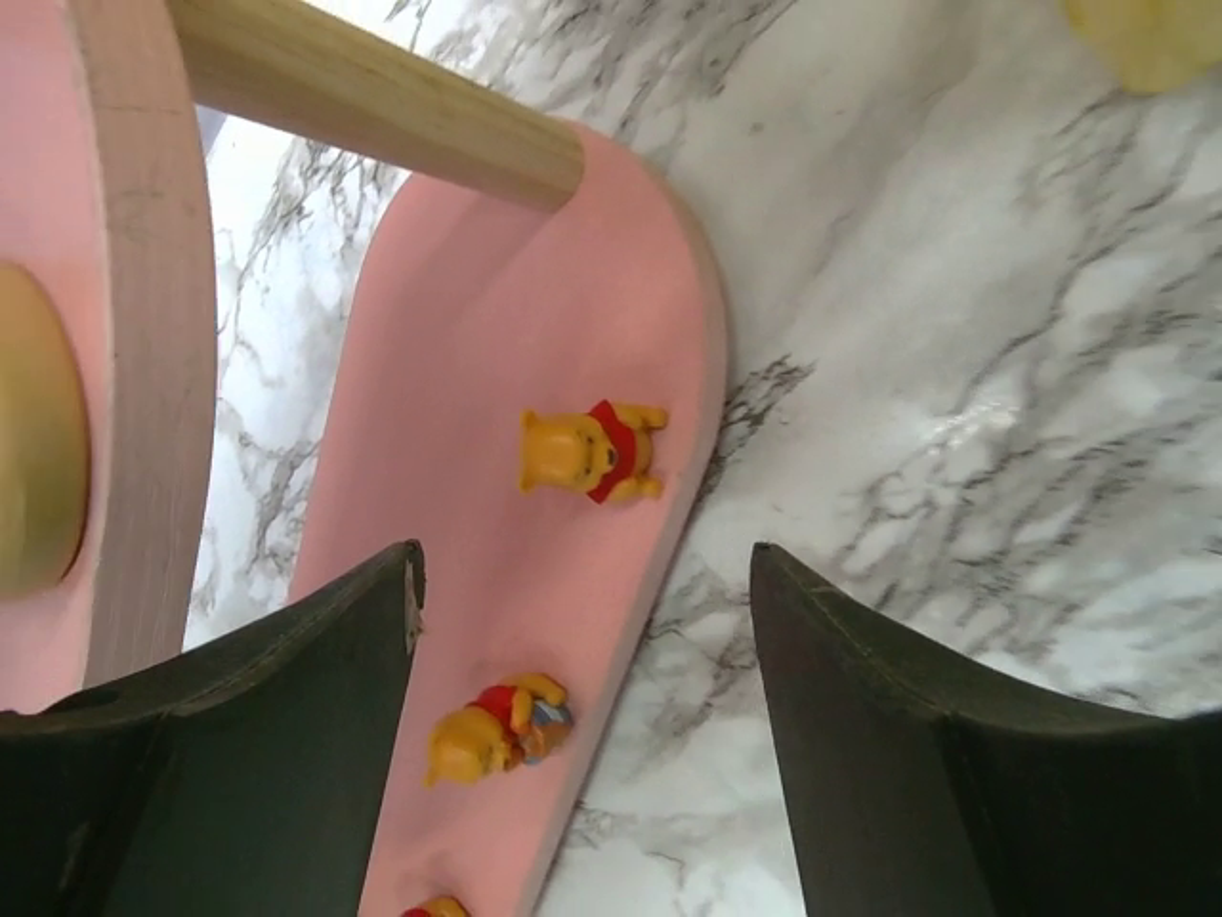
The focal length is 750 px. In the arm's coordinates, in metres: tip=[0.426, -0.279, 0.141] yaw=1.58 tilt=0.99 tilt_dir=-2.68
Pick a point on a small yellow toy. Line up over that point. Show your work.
Small yellow toy: pixel (1159, 42)
Going straight down, the gripper lands at: (799, 515)
Offset right in the image ≈ 0.095 m
Offset up in the image ≈ 0.118 m
Image right, in the arm's axes = (cos(yaw), sin(yaw)) = (cos(1.58), sin(1.58)) = (-0.009, 1.000)
Image up, in the arm's axes = (-sin(yaw), cos(yaw)) = (-1.000, -0.009)
Move = offset right × image right + offset up × image up = 0.095 × (-0.009, 1.000) + 0.118 × (-1.000, -0.009) = (-0.119, 0.094) m
Goal = tip + move = (0.426, -0.279) + (-0.119, 0.094) = (0.307, -0.185) m
Distance to move = √((-0.119)² + 0.094²) = 0.152 m
Lined up to begin with (within 0.02 m)? 0.152 ≥ 0.02, so no
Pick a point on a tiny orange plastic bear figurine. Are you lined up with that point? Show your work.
Tiny orange plastic bear figurine: pixel (596, 453)
Going straight down, the gripper lands at: (799, 515)
Offset right in the image ≈ -0.037 m
Offset up in the image ≈ 0.021 m
Image right, in the arm's axes = (cos(yaw), sin(yaw)) = (cos(1.58), sin(1.58)) = (-0.009, 1.000)
Image up, in the arm's axes = (-sin(yaw), cos(yaw)) = (-1.000, -0.009)
Move = offset right × image right + offset up × image up = -0.037 × (-0.009, 1.000) + 0.021 × (-1.000, -0.009) = (-0.021, -0.037) m
Goal = tip + move = (0.426, -0.279) + (-0.021, -0.037) = (0.405, -0.316) m
Distance to move = √((-0.021)² + (-0.037)²) = 0.043 m
Lined up (within 0.02 m)? 0.043 ≥ 0.02, so no
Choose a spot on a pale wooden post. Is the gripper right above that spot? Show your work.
Pale wooden post: pixel (281, 65)
Going straight down, the gripper lands at: (799, 515)
Offset right in the image ≈ -0.068 m
Offset up in the image ≈ 0.109 m
Image right, in the arm's axes = (cos(yaw), sin(yaw)) = (cos(1.58), sin(1.58)) = (-0.009, 1.000)
Image up, in the arm's axes = (-sin(yaw), cos(yaw)) = (-1.000, -0.009)
Move = offset right × image right + offset up × image up = -0.068 × (-0.009, 1.000) + 0.109 × (-1.000, -0.009) = (-0.108, -0.069) m
Goal = tip + move = (0.426, -0.279) + (-0.108, -0.069) = (0.318, -0.348) m
Distance to move = √((-0.108)² + (-0.069)²) = 0.128 m
Lined up (within 0.02 m)? 0.128 ≥ 0.02, so no
